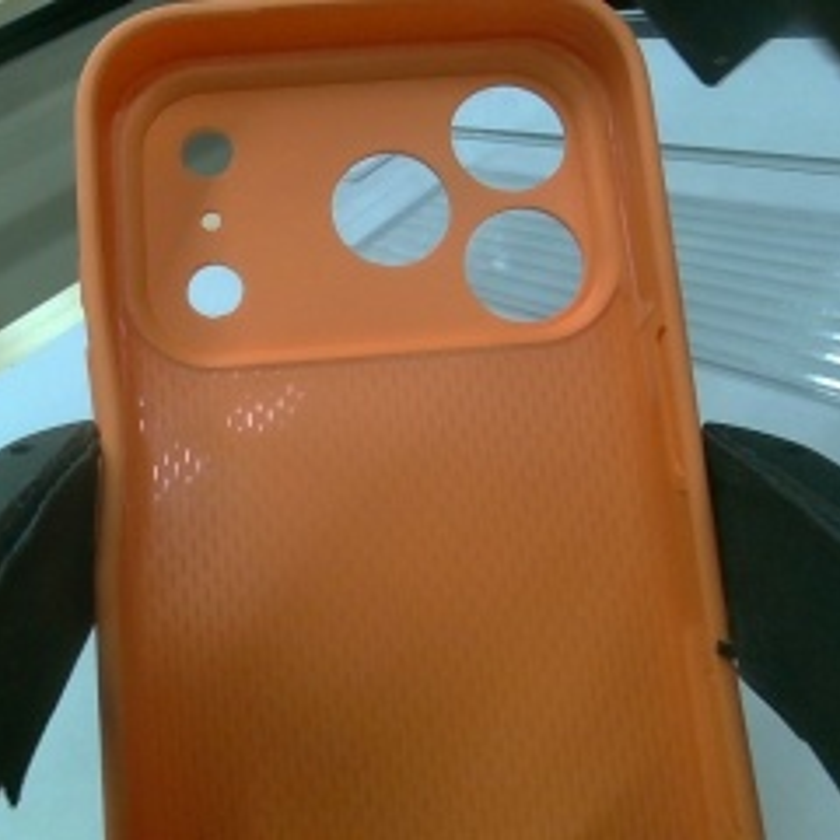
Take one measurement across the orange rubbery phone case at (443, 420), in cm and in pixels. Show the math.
True size: about 6.7 cm
Endpoints: (102, 436), (693, 409)
Size in the image = sqrt((693 - 102)^2 + (436 - 409)^2) = 592 px
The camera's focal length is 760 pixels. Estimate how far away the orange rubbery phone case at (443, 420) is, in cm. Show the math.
Distance from the camera = focal length * true size / size in the image = 760 * 6.7 / 592 = 8.6 cm
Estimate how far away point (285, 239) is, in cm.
9.5
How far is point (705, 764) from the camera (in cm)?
8.4
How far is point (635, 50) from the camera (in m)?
0.089
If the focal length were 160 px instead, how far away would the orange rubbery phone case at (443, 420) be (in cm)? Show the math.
Distance from the camera = focal length * true size / size in the image = 160 * 6.7 / 592 = 1.8 cm
